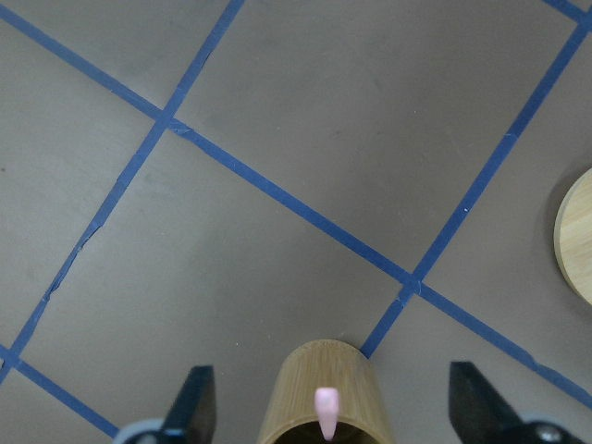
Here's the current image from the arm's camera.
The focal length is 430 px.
the spot at pixel (220, 151) z-depth: 345 mm.
depth reading for the spot at pixel (306, 247): 342 mm.
Euclidean the spot at pixel (285, 62)–the spot at pixel (306, 247): 147 mm.
